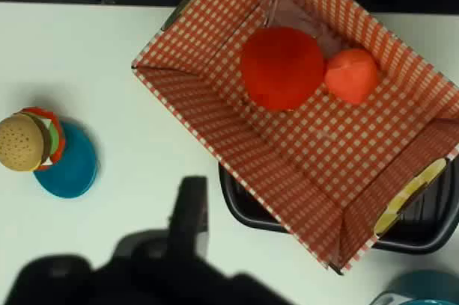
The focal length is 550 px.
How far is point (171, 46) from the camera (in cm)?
53.7
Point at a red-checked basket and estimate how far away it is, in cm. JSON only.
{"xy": [323, 158], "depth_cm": 56.2}
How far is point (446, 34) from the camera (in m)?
0.552
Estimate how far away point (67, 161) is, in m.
0.695
